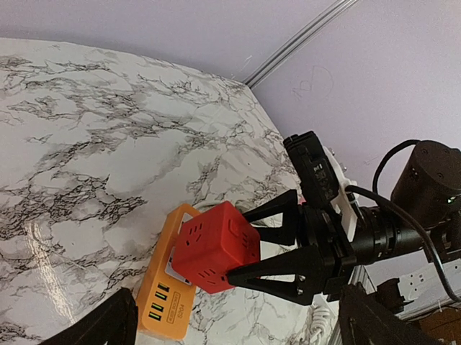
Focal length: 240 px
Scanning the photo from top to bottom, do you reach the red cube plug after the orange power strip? no
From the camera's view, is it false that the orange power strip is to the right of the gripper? yes
